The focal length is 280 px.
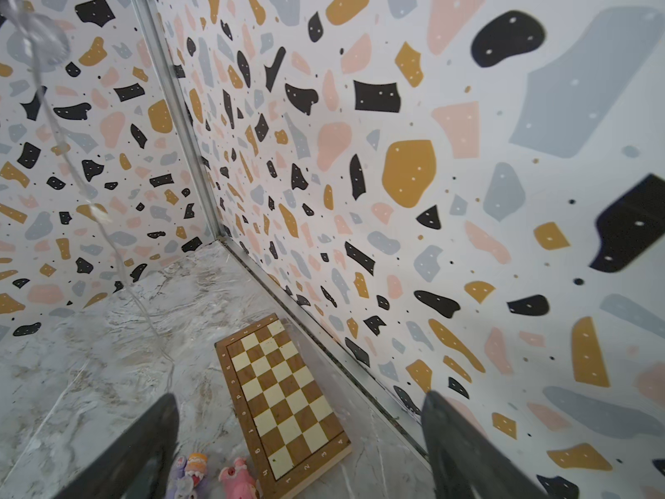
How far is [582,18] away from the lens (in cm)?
16.0

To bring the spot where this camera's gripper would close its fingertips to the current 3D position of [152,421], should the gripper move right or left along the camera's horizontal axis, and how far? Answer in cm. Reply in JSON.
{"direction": "left", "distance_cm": 4.1}

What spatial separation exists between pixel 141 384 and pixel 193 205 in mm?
436

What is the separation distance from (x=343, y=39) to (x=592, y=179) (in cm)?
21.5

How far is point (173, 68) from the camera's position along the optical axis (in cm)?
55.5

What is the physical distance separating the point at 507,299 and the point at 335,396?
0.288 metres

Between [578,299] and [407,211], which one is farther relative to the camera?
[407,211]

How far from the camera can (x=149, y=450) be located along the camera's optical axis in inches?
2.82

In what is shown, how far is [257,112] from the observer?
0.409m

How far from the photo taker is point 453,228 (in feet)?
0.865

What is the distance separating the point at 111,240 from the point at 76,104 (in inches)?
10.99

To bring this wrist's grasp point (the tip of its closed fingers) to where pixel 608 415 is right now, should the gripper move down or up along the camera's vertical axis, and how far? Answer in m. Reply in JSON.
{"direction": "down", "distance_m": 0.066}

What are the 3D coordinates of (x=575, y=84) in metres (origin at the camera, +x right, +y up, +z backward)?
(0.134, 0.086, -0.172)

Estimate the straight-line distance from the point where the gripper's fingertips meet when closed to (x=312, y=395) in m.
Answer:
0.347

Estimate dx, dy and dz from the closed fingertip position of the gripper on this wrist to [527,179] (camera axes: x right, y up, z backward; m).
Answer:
(0.143, 0.095, -0.113)

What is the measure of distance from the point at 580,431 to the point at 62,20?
871 mm

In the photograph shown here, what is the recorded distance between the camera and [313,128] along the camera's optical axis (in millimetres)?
339

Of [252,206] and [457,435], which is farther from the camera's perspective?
[252,206]

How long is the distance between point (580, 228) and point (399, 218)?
0.452 ft

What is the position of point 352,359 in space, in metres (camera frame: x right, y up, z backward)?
(0.032, -0.177, -0.493)

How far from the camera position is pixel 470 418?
354 mm

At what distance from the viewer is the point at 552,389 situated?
0.261 m

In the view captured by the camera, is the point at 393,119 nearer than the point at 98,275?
Yes

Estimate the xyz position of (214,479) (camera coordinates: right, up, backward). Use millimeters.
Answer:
(-156, -282, -353)

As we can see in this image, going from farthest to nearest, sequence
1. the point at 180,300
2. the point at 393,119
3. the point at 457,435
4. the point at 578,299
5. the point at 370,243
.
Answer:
the point at 180,300
the point at 370,243
the point at 393,119
the point at 578,299
the point at 457,435

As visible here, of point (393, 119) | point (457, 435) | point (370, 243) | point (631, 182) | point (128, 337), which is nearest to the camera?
point (457, 435)

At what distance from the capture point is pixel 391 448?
390 millimetres
